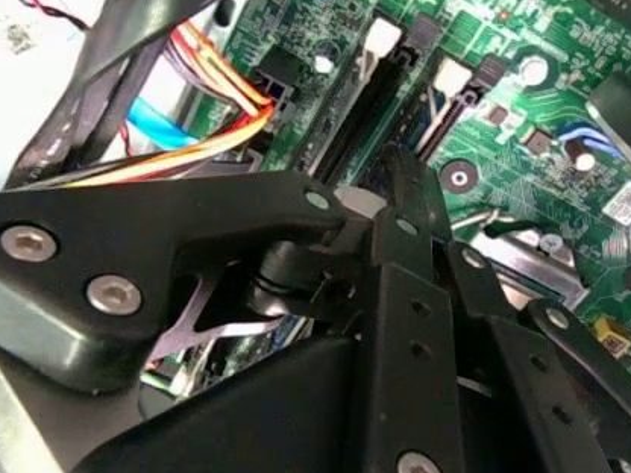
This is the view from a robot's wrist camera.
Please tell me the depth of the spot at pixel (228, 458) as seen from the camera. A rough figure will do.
I'd say 7 cm.
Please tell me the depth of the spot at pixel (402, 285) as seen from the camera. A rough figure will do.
I'd say 10 cm.
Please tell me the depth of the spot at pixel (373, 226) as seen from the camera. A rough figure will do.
I'd say 12 cm.
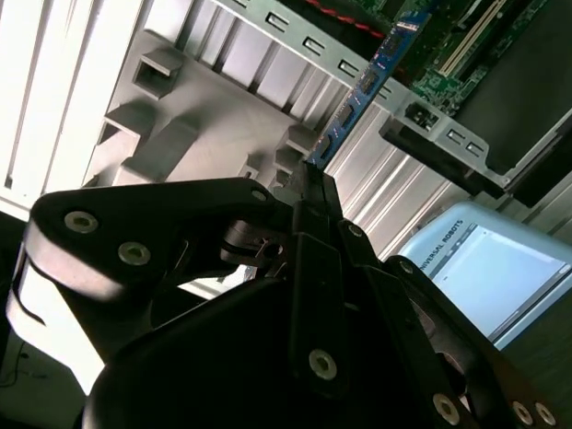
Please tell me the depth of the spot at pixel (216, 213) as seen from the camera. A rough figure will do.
I'd say 10 cm.
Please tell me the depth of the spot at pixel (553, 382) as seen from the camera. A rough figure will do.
I'd say 196 cm.
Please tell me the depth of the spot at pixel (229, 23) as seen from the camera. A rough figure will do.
I'd say 34 cm.
